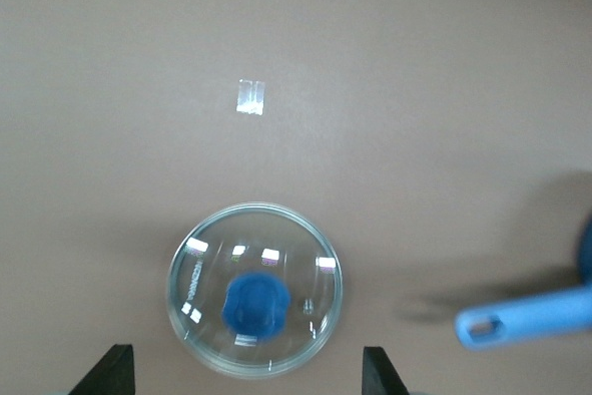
Query: how far from the lid are the gripper tips right now
Give it in m. Leave out the unit.
Result: 0.230
Query: how far from the knob are the gripper tips right now
Give it in m. Leave out the unit.
Result: 0.169
